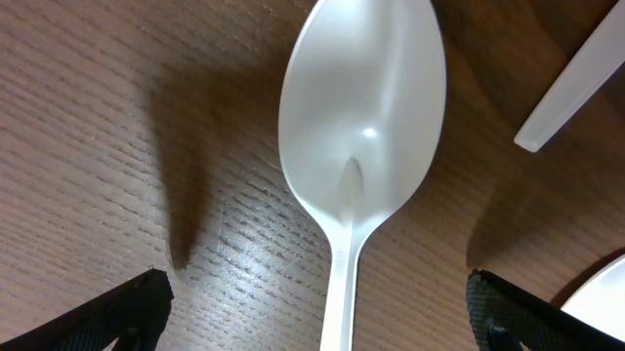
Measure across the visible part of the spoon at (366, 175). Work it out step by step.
Real size ≈ 3.7 cm
Endpoints: (285, 175), (424, 175)
Apparent size = 424 - 285 = 139 px
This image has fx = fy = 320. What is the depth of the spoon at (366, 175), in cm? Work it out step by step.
Distance = focal length × real size / apparent size = 320 × 3.7 / 139 = 8.5 cm
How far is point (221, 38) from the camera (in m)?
0.076
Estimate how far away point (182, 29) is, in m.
0.075
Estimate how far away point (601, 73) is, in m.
0.080
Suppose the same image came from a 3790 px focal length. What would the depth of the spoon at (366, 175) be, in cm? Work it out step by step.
Distance = focal length × real size / apparent size = 3790 × 3.7 / 139 = 100.9 cm
